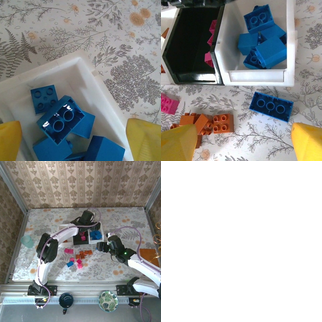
Query: Does the blue bricks at (61, 121) sit on the left-hand side of the gripper in this picture? Yes or no?
Result: Yes
Query: Measure how far the white tray at (76, 67) is from the gripper's fingertips.
Result: 0.096 m
Query: What's the approach distance from the fingertips to the blue bricks at (61, 121)?
Result: 0.049 m
